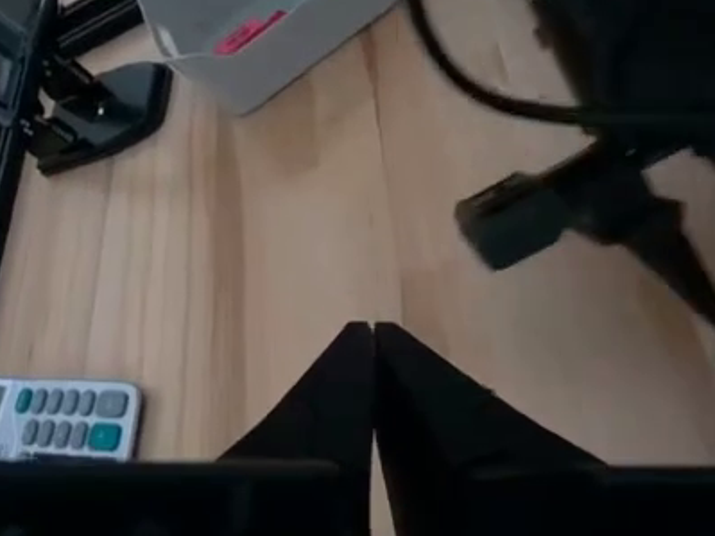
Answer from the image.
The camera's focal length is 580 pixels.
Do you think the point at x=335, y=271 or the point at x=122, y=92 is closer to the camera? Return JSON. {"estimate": "point at x=335, y=271"}
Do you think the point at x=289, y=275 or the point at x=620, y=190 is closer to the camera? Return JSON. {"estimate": "point at x=620, y=190"}
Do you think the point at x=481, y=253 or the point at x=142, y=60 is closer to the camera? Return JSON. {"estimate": "point at x=481, y=253"}
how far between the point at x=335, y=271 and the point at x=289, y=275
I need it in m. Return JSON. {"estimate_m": 0.035}
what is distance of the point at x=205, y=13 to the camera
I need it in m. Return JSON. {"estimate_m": 0.510}
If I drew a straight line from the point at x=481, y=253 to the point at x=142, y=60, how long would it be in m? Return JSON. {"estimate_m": 0.486}
